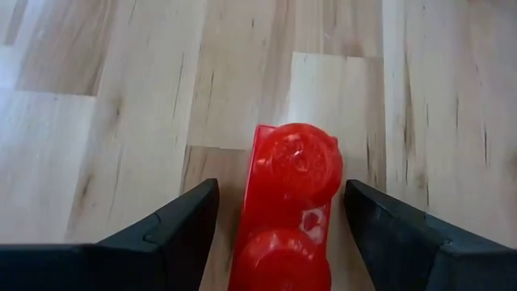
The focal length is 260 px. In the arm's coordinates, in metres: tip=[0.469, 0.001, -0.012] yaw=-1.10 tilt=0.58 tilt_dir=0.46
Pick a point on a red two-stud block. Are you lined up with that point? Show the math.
Red two-stud block: pixel (292, 201)
Going straight down, the gripper lands at: (284, 193)
Gap right in the picture ≈ 0.000 m
Gap up in the picture ≈ -0.004 m
Picture right, in the arm's axes = (cos(yaw), sin(yaw)) = (cos(-1.10), sin(-1.10)) = (0.454, -0.891)
Picture up, in the arm's axes = (-sin(yaw), cos(yaw)) = (0.891, 0.454)
Move = gap right × picture right + gap up × picture up = 0.000 × (0.454, -0.891) + (-0.004) × (0.891, 0.454) = (-0.004, -0.002) m
Goal = tip + move = (0.469, 0.001) + (-0.004, -0.002) = (0.465, -0.001) m
Distance to move = √((-0.004)² + (-0.002)²) = 0.004 m
Lined up (within 0.02 m)? 0.004 < 0.02, so yes
